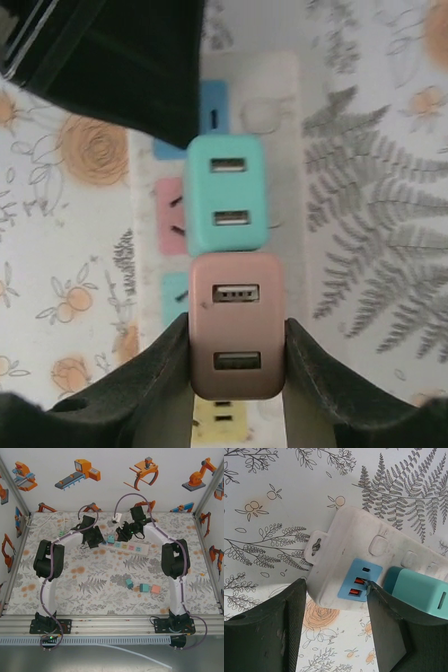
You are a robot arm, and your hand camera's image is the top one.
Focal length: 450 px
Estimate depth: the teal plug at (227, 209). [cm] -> 14.8
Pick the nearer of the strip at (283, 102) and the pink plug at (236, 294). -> pink plug
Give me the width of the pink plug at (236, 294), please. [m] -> 0.024
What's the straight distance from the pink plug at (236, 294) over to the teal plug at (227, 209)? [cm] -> 4.4
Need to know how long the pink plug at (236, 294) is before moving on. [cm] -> 3.9
